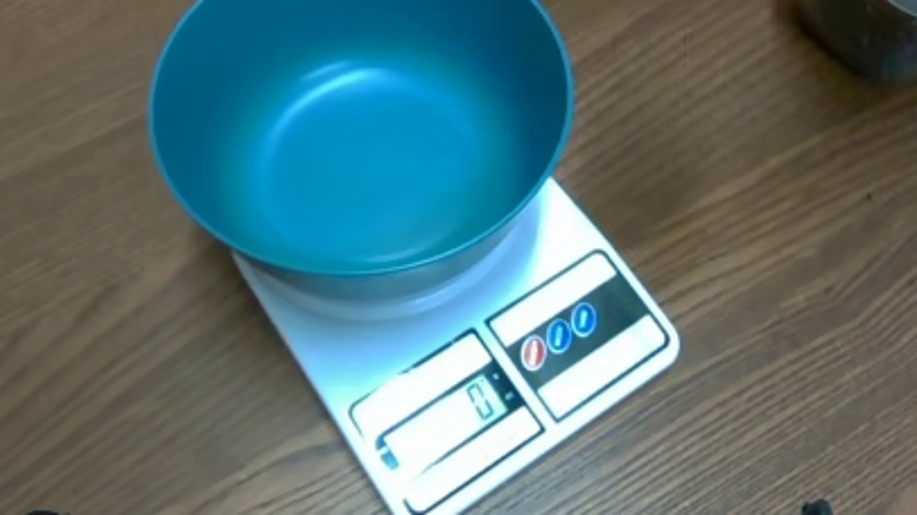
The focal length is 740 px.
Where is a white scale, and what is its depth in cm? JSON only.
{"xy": [466, 371], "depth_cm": 32.8}
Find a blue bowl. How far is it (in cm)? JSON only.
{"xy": [360, 105], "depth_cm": 36.1}
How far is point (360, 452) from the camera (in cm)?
31.5
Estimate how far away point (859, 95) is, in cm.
41.4
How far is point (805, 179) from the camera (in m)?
0.391
